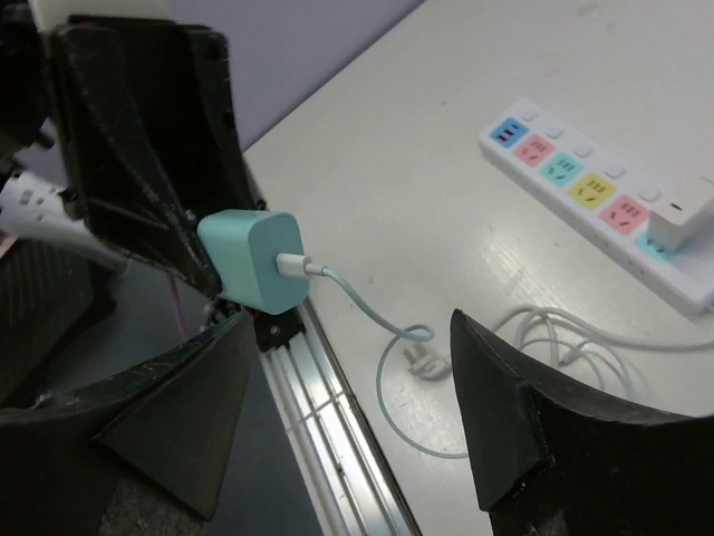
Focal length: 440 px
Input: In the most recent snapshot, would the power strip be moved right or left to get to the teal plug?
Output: Left
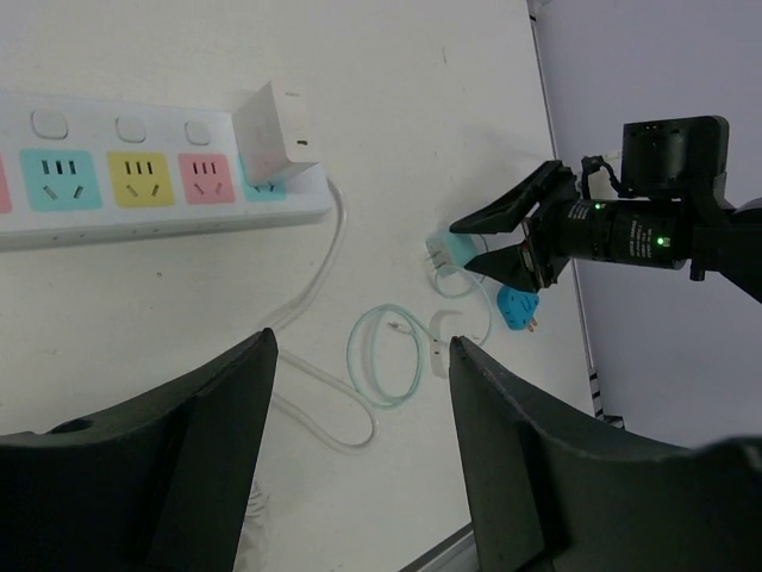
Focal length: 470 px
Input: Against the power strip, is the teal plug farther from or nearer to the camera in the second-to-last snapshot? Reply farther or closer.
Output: Closer
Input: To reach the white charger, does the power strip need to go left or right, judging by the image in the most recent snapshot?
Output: Right
